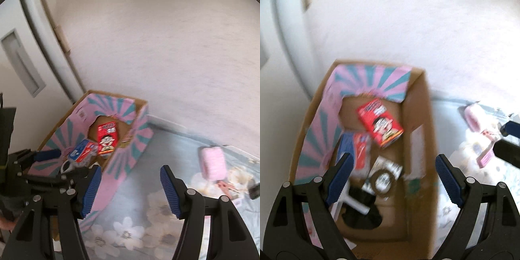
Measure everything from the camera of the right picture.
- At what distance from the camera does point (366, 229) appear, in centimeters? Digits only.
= 15.2
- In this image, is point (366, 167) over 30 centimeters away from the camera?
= No
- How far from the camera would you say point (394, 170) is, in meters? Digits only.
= 0.201
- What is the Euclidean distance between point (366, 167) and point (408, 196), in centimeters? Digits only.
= 8.6
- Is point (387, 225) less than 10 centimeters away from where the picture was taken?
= No
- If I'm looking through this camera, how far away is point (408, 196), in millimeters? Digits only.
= 182
